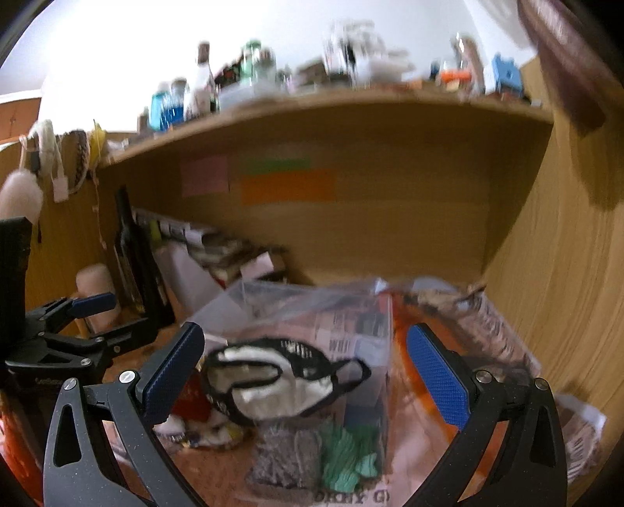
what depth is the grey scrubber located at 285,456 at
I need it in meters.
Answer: 0.151 m.
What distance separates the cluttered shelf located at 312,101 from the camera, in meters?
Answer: 0.212 m.
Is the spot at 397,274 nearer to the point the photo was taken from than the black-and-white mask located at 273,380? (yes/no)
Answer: No.
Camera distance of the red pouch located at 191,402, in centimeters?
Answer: 19.0 cm.
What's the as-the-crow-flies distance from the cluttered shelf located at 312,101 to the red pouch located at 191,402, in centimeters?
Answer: 33.0 cm.
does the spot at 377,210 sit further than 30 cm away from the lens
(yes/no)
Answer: Yes.
